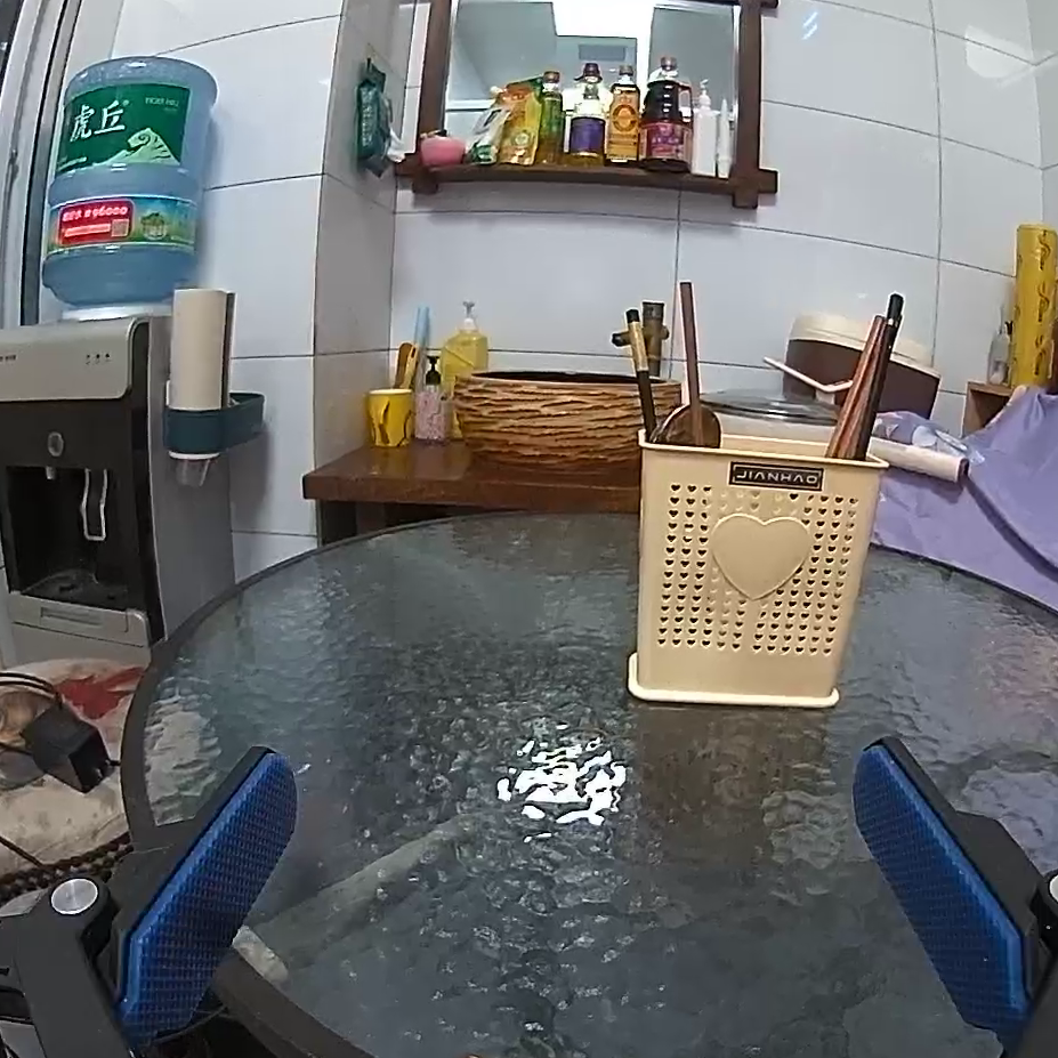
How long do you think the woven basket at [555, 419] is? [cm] 28.9
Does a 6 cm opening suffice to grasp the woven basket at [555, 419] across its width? No.
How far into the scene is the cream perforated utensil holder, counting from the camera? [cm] 38.2
